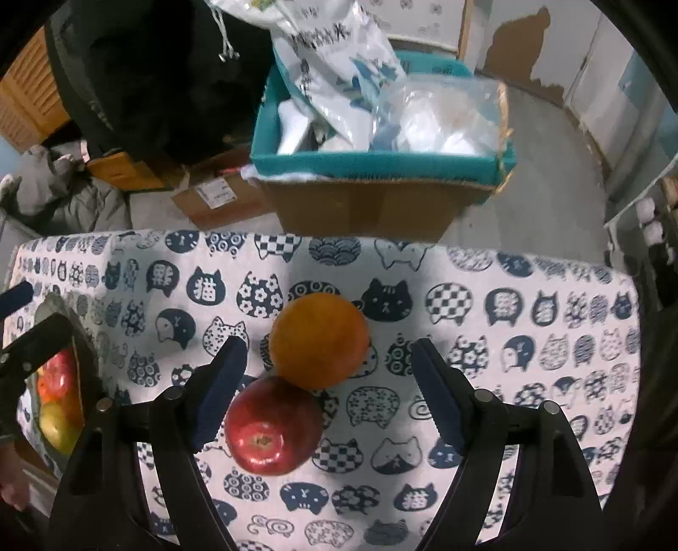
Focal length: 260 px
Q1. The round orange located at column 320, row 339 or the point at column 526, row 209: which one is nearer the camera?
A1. the round orange located at column 320, row 339

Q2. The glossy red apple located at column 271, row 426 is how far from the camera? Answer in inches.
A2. 5.3 in

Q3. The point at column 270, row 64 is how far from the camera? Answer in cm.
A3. 32.5 cm

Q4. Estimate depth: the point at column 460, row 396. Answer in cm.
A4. 7.2 cm

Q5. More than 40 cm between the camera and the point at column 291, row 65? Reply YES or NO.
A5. NO

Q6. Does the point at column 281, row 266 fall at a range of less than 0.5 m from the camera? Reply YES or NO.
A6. YES

